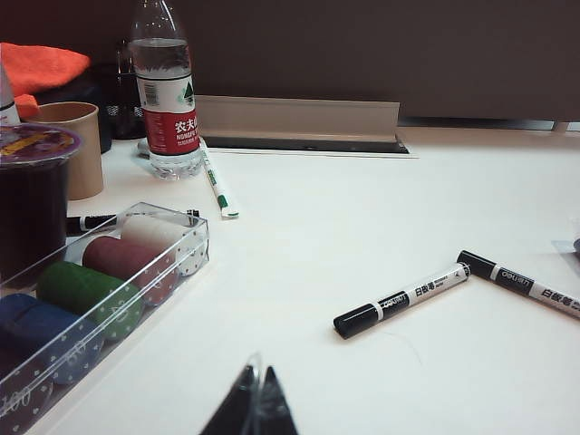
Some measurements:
The gap from the gripper tips to the green-and-white pen near 218,186 is around 42.0 centimeters.
The forward offset of the paper cup near 87,168 from the gripper's fingertips along the gripper's pointing direction is 36.2 centimeters.
The arm's lateral step to align the jaws with the paper cup near 87,168 is 22.8 centimeters left.
To center on the marker near 403,302, the arm must translate right.
The along-axis distance from the fingertips to the marker near 403,302 works out to 18.7 centimeters.
